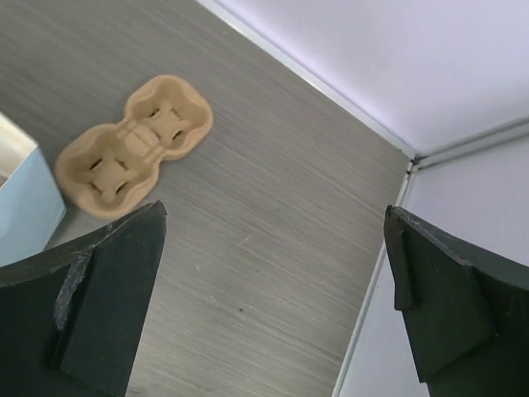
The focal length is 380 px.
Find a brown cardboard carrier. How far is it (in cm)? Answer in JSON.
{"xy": [107, 169], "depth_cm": 49.7}
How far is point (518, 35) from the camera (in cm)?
50.4
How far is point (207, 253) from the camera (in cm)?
54.8
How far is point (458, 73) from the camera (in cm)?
59.4
